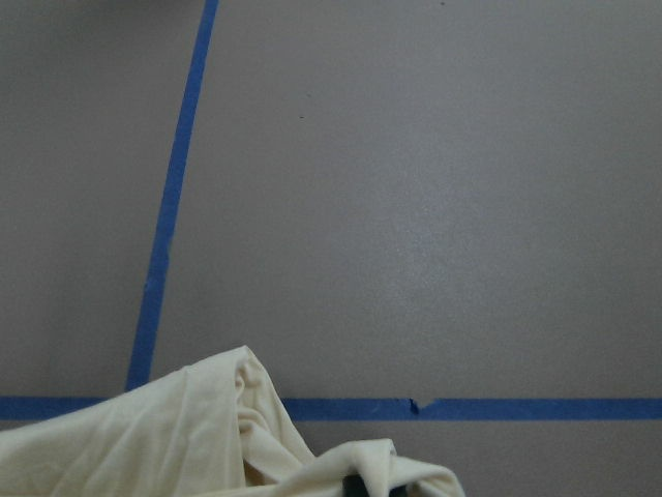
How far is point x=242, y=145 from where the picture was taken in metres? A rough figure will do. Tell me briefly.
Looking through the camera, point x=242, y=145 is about 0.30 metres away.
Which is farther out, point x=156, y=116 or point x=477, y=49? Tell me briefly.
Depth comparison of point x=156, y=116 and point x=477, y=49: the farther is point x=477, y=49.
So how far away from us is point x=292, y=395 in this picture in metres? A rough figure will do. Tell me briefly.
The range from the camera to point x=292, y=395 is 0.22 metres.
